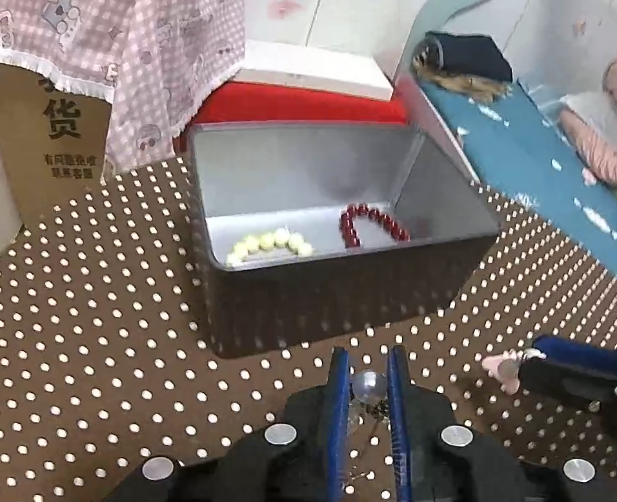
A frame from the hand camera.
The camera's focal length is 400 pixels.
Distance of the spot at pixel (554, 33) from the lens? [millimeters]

approx. 1308 millimeters

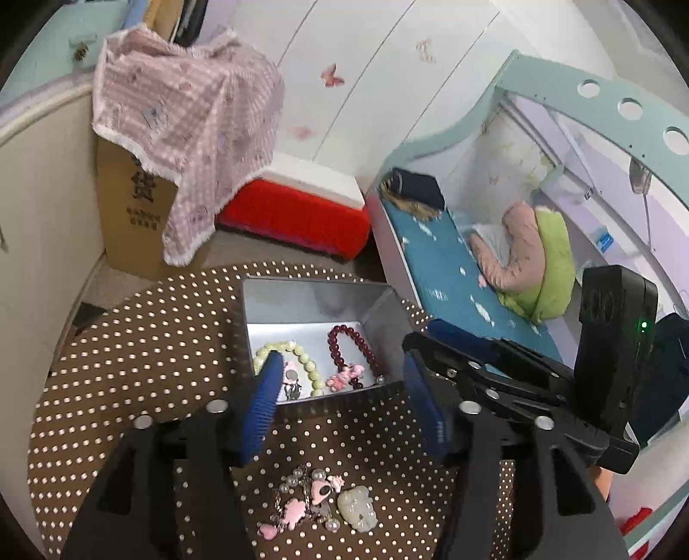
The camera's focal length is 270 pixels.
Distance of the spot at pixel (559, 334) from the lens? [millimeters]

approx. 1314 millimeters

